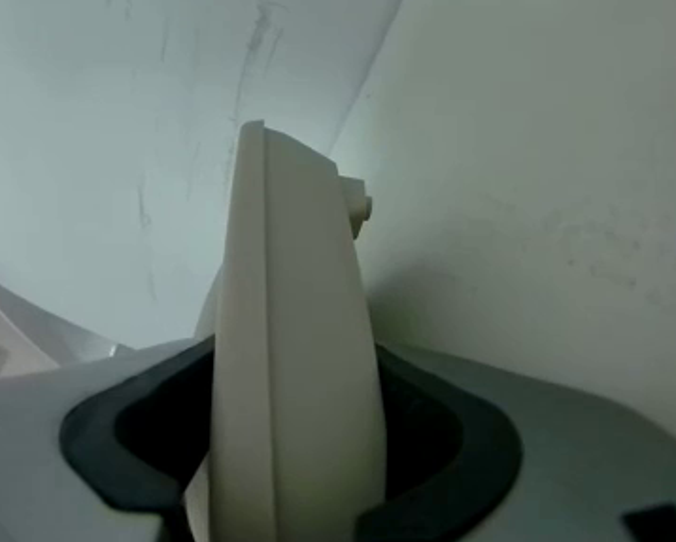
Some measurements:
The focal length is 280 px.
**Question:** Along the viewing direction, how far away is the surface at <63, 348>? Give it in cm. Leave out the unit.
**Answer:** 199.5

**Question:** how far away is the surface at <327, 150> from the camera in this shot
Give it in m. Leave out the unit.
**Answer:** 0.374

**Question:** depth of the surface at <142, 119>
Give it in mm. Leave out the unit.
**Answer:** 317

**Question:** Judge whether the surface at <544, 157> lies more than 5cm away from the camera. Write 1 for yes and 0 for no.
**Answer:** 1

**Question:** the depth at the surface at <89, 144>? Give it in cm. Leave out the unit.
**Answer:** 34.0

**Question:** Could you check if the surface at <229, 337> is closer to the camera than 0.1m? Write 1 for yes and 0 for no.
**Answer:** 1

